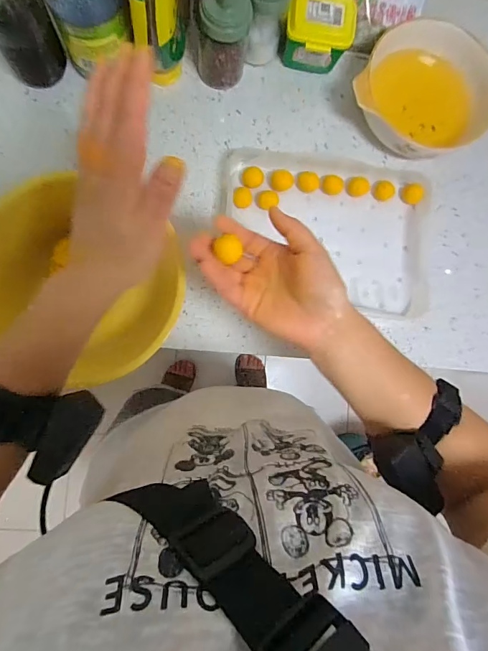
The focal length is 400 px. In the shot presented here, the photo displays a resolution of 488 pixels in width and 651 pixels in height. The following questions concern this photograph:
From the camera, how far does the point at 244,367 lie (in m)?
1.354

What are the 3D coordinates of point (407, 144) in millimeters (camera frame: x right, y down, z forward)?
(220, -244, 534)

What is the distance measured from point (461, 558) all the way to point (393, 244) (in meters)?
0.443

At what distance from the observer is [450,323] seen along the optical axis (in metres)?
0.582

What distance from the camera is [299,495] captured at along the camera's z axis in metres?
0.233

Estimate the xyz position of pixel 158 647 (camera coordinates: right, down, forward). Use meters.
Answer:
(-0.034, 0.127, 0.162)

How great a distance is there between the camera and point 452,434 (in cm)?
34.0

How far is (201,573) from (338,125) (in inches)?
23.58

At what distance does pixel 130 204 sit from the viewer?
26.2cm

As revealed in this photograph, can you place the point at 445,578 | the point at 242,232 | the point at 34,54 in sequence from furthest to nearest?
the point at 34,54, the point at 242,232, the point at 445,578

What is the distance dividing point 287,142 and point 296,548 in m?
0.533

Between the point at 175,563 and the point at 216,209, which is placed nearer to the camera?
the point at 175,563

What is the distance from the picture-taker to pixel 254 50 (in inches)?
22.16

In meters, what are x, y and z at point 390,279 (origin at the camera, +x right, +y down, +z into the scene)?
(0.209, -0.066, 0.570)

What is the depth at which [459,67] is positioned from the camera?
557 millimetres

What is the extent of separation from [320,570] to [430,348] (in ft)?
1.511

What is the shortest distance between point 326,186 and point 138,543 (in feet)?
1.633

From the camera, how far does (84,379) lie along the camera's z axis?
1.325 ft

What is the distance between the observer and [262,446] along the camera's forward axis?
313 mm

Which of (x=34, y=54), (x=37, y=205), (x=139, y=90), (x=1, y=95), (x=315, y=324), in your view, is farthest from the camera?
(x=1, y=95)

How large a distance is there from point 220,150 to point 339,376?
381 millimetres

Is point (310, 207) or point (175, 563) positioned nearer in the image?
point (175, 563)

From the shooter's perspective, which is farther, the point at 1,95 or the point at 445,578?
the point at 1,95
